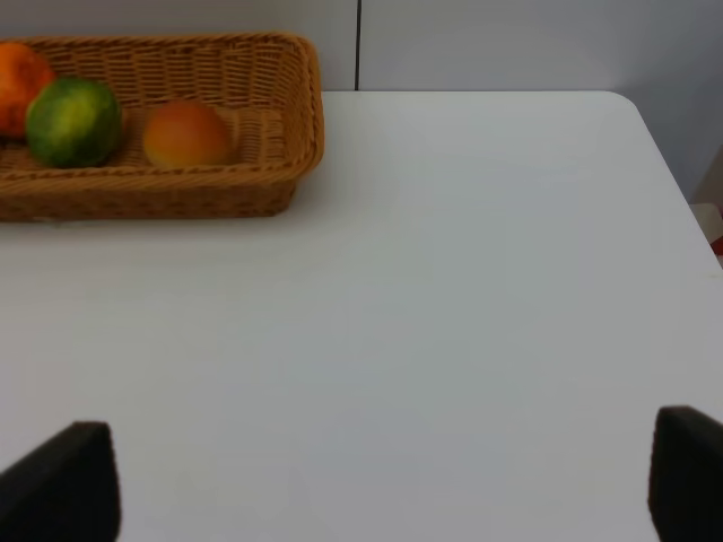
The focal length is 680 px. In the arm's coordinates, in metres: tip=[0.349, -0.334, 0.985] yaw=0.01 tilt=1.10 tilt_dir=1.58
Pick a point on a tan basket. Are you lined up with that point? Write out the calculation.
Tan basket: pixel (227, 192)
Spot straight below the gripper: below the picture
Offset right in the picture: about -0.101 m
Offset up in the picture: about 0.321 m
Picture right, in the arm's axes = (cos(yaw), sin(yaw)) = (cos(0.01), sin(0.01)) = (1.000, 0.010)
Picture up, in the arm's axes = (-sin(yaw), cos(yaw)) = (-0.010, 1.000)
Move = offset right * picture right + offset up * picture up = -0.101 * (1.000, 0.010) + 0.321 * (-0.010, 1.000) = (-0.104, 0.320) m
Goal = tip + move = (0.349, -0.334) + (-0.104, 0.320) = (0.245, -0.014) m
Length of the move = sqrt((-0.104)^2 + 0.320^2) = 0.336 m
Lined up (within 0.02 m)? 0.336 >= 0.02, so no
